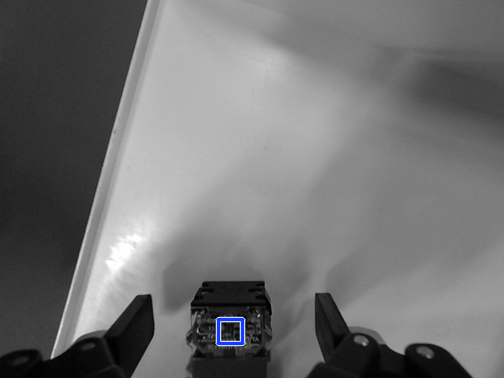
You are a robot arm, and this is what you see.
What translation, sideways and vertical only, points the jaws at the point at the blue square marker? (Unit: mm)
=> Left: 0 mm, then down: 2 mm.
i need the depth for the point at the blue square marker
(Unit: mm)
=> 140 mm.
